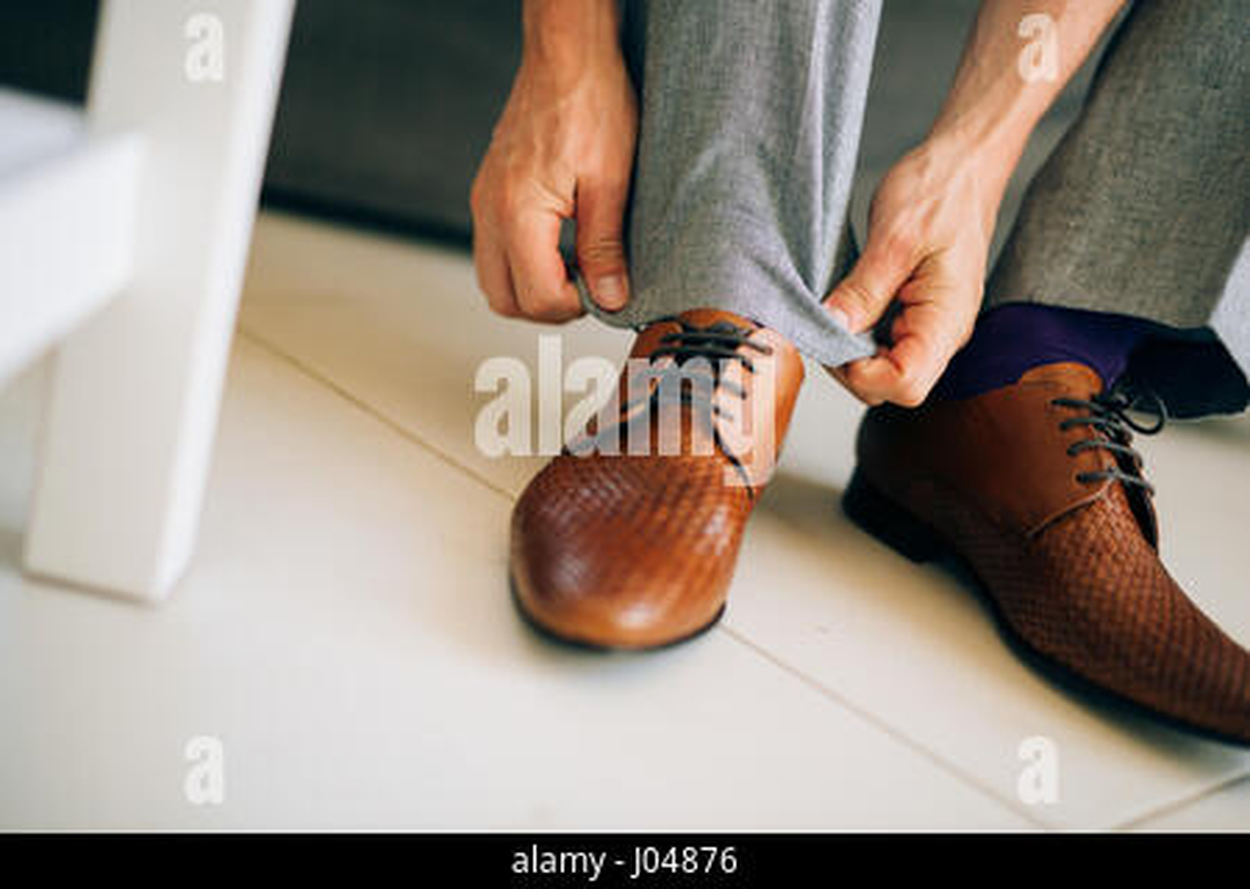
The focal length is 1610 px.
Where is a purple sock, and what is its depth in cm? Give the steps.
Location: (1040, 345)
Opposite edges: (951, 362), (1154, 326)
Apparent size = sqrt((1154 - 951)^2 + (362 - 326)^2) = 206 px
Real size: about 11.3 cm
Distance from the camera = focal length * real size / apparent size = 1610 * 11.3 / 206 = 88.3 cm
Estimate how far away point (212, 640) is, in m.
0.697
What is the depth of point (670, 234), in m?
0.821
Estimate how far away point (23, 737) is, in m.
0.633
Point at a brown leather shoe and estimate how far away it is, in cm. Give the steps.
Location: (656, 487)
Opposite edges: (562, 637), (756, 326)
Apparent size = sqrt((756 - 562)^2 + (637 - 326)^2) = 367 px
Real size: about 17.7 cm
Distance from the camera = focal length * real size / apparent size = 1610 * 17.7 / 367 = 77.6 cm
